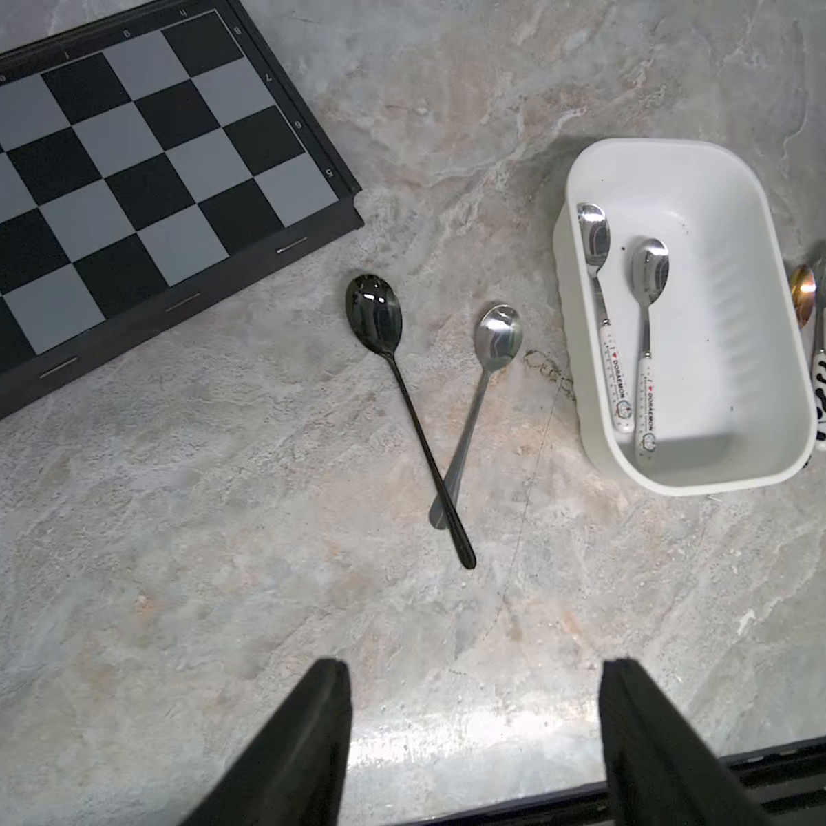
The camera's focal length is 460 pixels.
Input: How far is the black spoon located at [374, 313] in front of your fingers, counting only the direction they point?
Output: 10.3 inches.
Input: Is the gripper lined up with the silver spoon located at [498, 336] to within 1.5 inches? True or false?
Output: true
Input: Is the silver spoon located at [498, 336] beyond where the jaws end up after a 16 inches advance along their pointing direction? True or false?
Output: false
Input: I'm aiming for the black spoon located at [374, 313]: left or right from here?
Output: For the black spoon located at [374, 313], it's left.
